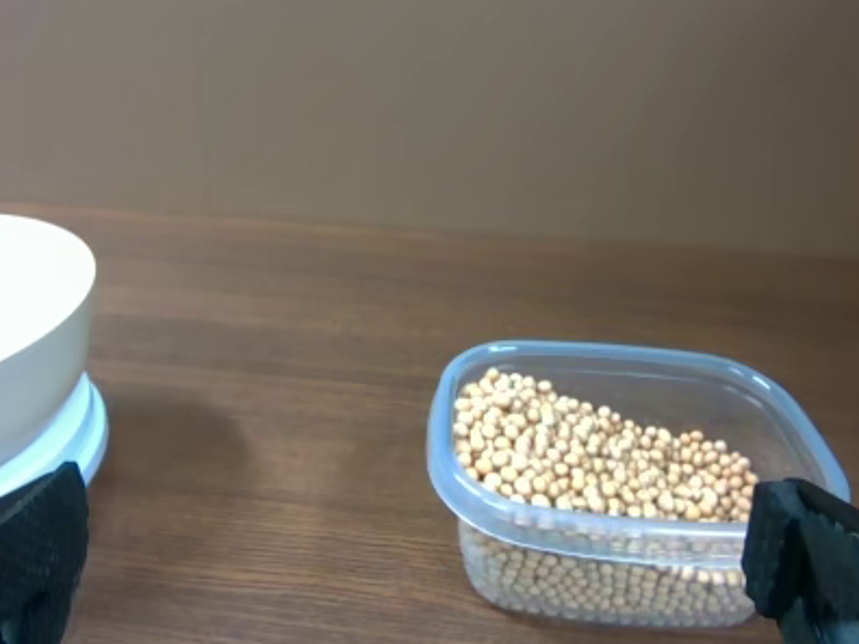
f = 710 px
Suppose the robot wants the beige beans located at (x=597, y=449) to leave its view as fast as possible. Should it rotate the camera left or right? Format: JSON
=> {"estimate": "left"}
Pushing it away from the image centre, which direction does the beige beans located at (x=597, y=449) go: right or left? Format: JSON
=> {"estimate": "right"}
